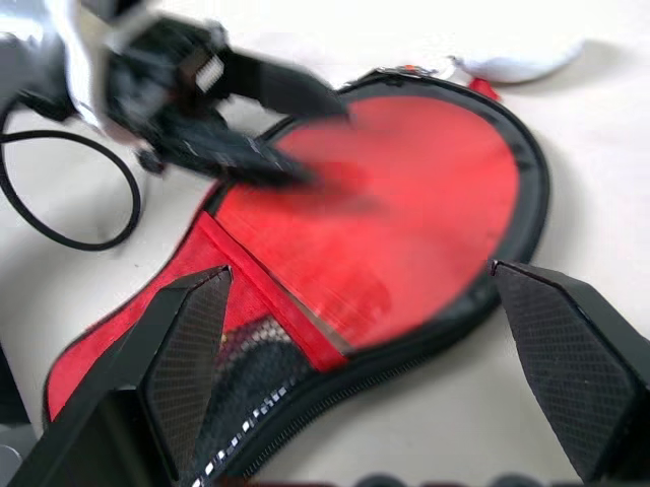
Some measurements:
The depth at point 165,200 is 286 millimeters.
The distance from the camera to point 170,92 is 188 millimeters.
Looking through the camera, point 189,121 is about 194 millimeters away.
Point 126,100 appears at a camera distance of 186 millimeters.
Between point 259,256 and point 181,431, the one lying at greater depth is point 259,256.
